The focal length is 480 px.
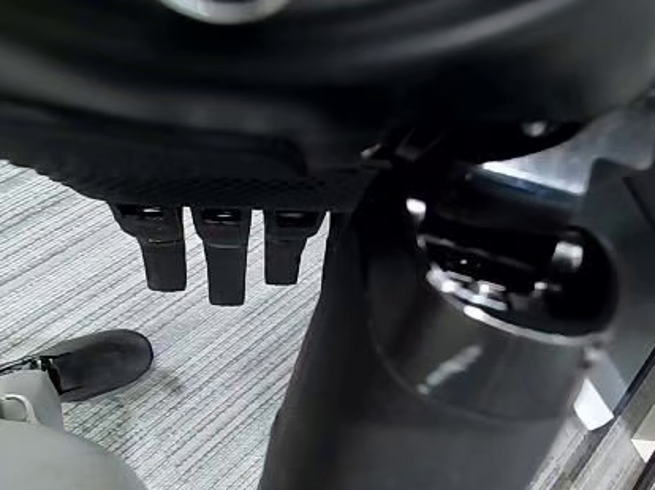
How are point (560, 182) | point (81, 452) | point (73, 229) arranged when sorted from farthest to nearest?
1. point (73, 229)
2. point (81, 452)
3. point (560, 182)

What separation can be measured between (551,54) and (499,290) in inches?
1.26

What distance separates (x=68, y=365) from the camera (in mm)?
478

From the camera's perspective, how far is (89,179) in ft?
0.257

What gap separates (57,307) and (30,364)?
3.36 inches

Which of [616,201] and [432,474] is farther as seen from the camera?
[616,201]

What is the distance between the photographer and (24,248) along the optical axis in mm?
540

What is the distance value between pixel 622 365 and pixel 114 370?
0.664 m

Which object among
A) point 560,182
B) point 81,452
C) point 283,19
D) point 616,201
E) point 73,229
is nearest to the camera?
point 283,19

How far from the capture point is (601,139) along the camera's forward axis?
0.241ft

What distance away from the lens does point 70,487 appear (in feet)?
0.389

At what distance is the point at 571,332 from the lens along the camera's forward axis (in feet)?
0.228

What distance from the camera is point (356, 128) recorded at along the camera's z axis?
0.065 m

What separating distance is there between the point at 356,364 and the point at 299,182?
32 mm

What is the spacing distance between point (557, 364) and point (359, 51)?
5.1cm

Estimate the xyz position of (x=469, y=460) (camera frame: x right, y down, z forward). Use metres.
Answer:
(0.023, 0.035, 0.077)

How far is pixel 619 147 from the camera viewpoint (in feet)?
0.245

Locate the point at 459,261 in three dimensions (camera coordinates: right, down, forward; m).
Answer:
(0.020, 0.003, 0.076)

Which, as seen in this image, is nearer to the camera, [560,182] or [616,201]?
[560,182]

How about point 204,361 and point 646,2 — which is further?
point 204,361

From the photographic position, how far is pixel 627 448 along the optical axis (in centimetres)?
86.8

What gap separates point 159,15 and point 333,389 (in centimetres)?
6.3

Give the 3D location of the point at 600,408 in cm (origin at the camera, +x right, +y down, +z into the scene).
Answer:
(40.8, 24.8, 73.7)
